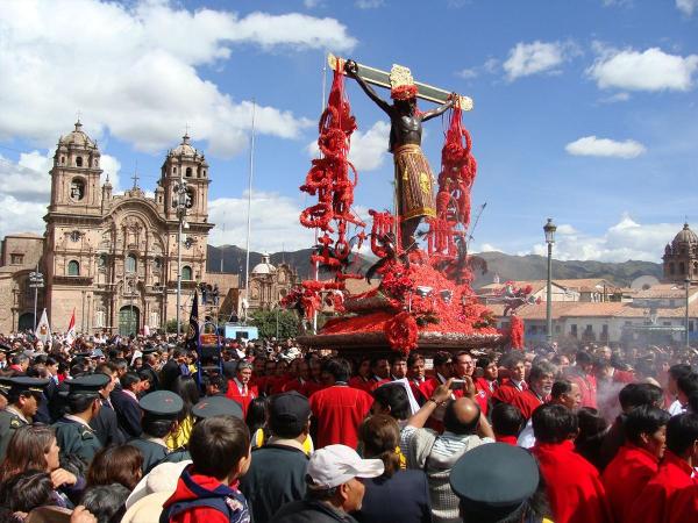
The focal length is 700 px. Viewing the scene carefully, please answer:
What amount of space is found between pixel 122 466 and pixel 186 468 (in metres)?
0.86

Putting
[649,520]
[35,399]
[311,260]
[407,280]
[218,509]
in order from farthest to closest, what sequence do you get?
[311,260] → [407,280] → [35,399] → [649,520] → [218,509]

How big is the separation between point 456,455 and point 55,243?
70506 millimetres

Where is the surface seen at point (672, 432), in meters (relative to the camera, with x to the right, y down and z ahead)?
(1.90, 1.01, 4.11)

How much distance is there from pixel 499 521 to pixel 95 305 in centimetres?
7216

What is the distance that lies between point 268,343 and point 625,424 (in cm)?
3002

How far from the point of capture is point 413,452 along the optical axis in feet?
15.6

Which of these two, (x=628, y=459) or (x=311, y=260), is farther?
(x=311, y=260)

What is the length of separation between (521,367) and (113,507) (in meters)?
5.36

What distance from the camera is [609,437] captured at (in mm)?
4836

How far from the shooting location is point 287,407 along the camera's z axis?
4520 mm

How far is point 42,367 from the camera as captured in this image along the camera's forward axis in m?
9.27

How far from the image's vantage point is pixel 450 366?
317 inches

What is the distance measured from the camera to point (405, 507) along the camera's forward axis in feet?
12.8

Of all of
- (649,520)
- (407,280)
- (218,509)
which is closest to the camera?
(218,509)

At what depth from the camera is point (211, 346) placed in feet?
37.6

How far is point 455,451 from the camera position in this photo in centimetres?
444

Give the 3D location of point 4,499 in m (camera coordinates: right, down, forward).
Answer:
(-1.86, 1.28, 3.77)

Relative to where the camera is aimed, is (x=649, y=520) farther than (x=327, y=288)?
No

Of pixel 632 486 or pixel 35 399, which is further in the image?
pixel 35 399

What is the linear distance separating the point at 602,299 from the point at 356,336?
73189 millimetres

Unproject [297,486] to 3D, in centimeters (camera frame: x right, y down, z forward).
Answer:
(-32, 139, 431)

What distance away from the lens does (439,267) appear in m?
13.8
